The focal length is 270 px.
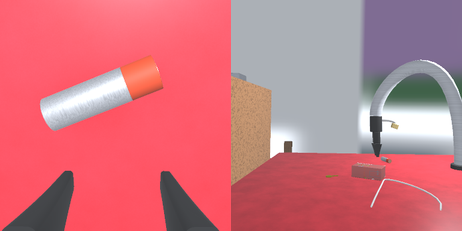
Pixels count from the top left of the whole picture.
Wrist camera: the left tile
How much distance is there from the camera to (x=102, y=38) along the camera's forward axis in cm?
16.0

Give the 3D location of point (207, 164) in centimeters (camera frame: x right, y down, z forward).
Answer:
(6.4, 3.4, 18.3)

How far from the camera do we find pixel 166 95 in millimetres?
169

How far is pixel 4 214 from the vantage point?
19.6 cm

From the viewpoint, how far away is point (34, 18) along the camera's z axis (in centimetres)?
15.7

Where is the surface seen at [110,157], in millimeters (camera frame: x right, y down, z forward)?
(-4, 28, 182)

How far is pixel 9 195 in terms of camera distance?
0.629ft

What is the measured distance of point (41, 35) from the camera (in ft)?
0.525

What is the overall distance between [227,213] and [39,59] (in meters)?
0.170

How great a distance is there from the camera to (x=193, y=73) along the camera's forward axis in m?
0.165

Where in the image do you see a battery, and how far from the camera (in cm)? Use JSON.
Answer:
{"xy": [101, 94], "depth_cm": 14.8}

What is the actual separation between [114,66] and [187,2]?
0.183ft

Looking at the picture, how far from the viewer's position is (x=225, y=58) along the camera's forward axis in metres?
0.162

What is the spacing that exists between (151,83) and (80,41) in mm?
51
